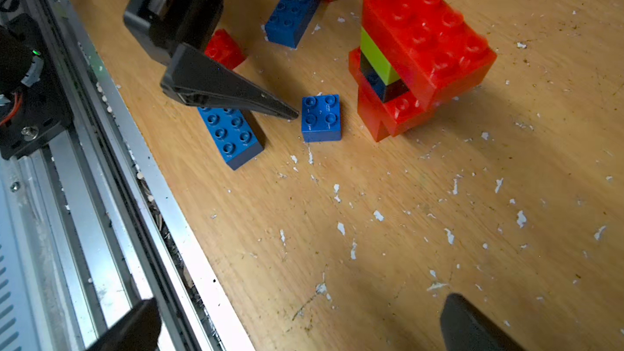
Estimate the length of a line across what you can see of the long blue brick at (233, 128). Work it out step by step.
Real span ~ 3.2 cm
Endpoints: (213, 140), (247, 121)
Span in pixels = sqrt((247 - 213)**2 + (140 - 121)**2) = 39 px
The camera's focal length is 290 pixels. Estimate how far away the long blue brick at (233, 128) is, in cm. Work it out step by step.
Distance from the camera = focal length * real span / span in pixels = 290 * 3.2 / 39 = 23.8 cm
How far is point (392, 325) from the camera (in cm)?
19.4
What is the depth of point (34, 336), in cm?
22.7
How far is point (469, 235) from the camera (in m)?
0.205
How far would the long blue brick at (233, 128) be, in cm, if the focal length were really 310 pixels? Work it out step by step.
Distance from the camera = focal length * real span / span in pixels = 310 * 3.2 / 39 = 25.4 cm
